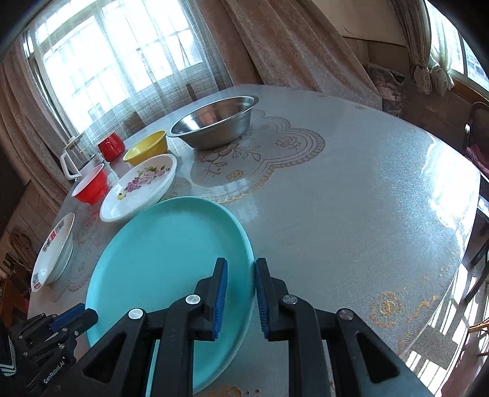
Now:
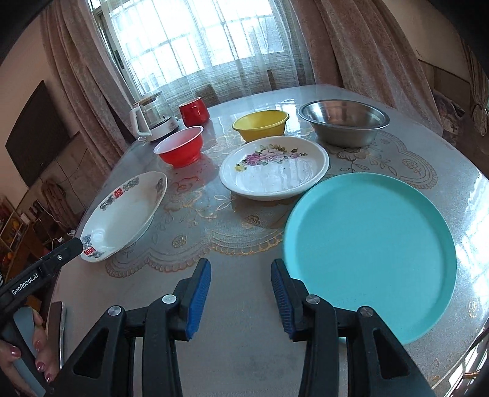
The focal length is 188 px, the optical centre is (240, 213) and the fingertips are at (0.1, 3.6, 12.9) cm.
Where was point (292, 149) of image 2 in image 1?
[161, 167]
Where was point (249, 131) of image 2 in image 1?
[134, 158]
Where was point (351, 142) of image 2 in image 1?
[215, 141]
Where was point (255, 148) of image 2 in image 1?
[133, 175]
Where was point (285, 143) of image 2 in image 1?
[155, 163]
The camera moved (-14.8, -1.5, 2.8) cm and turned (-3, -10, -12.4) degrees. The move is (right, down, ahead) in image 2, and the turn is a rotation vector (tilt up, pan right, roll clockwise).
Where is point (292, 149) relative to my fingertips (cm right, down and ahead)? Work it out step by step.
In image 1: (161, 167)
Lens distortion: too large to triangulate
Depth by eye ≈ 28.8 cm
Right of the camera ≈ 8.5 cm
Down from the camera ≈ -10.4 cm
Offset = (right, down, depth) - fingertips = (8.5, -10.4, 28.8) - (0.1, 3.6, 12.9) = (8.4, -14.0, 15.9) cm
Between the fingers? no
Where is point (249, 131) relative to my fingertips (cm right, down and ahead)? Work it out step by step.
In image 1: (134, 158)
Lens distortion: too large to triangulate
Depth by eye ≈ 31.7 cm
Right of the camera ≈ 1.7 cm
Down from the camera ≈ -14.9 cm
Offset = (right, down, depth) - fingertips = (1.7, -14.9, 31.7) - (0.1, 3.6, 12.9) = (1.6, -18.5, 18.8) cm
Between the fingers? no
